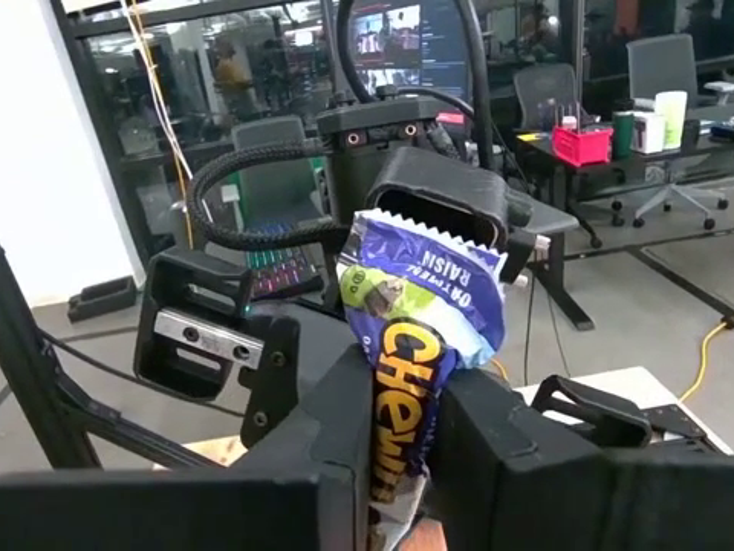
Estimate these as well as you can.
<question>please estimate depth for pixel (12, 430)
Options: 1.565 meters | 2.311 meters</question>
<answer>2.311 meters</answer>
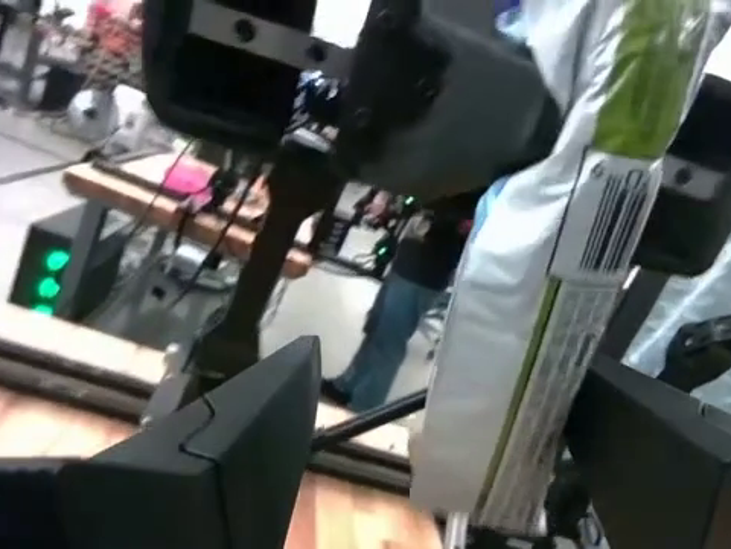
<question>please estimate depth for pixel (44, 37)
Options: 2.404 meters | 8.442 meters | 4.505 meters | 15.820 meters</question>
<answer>4.505 meters</answer>
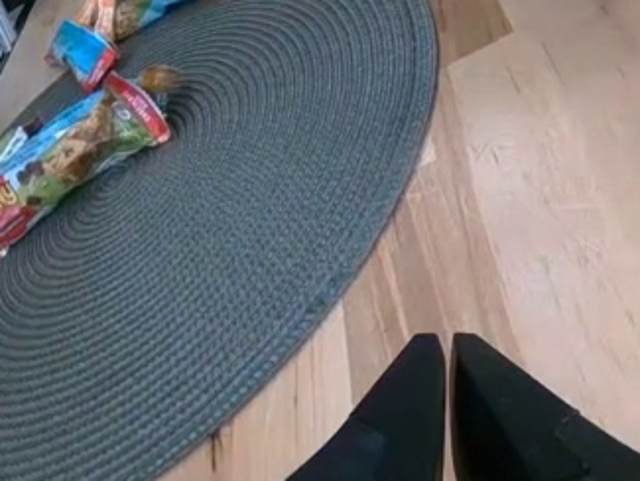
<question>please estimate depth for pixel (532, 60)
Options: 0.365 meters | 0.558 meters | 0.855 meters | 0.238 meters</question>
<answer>0.238 meters</answer>
